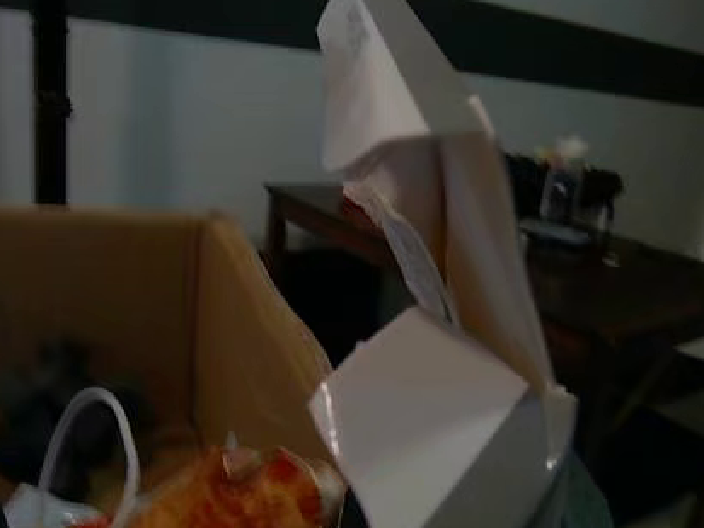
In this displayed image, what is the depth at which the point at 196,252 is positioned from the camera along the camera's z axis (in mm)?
493

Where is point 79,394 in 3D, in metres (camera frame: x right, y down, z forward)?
(-0.178, 0.085, 0.465)

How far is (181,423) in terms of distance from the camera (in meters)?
0.51

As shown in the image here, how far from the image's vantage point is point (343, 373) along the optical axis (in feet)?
0.24

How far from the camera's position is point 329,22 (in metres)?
0.09

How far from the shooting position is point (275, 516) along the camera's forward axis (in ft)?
0.83

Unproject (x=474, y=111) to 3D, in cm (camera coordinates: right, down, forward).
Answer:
(1.1, -1.4, 6.2)

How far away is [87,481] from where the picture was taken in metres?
0.46

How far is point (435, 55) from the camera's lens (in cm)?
6.9

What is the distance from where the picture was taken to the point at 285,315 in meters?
0.35

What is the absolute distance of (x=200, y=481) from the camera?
28.0 centimetres

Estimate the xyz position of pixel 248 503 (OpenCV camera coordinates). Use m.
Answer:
(-0.038, 0.089, 0.261)
